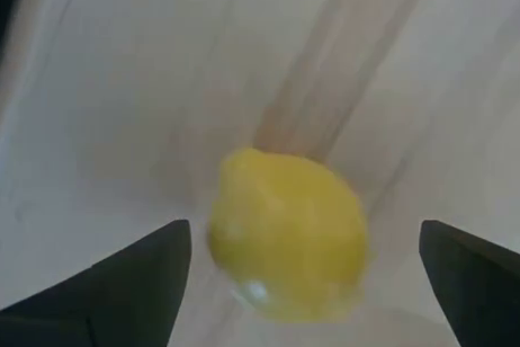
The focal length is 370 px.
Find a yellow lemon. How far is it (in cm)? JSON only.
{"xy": [288, 223], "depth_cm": 9.2}
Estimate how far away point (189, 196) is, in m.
0.119
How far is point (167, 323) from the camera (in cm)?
9.7
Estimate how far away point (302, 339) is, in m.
0.148
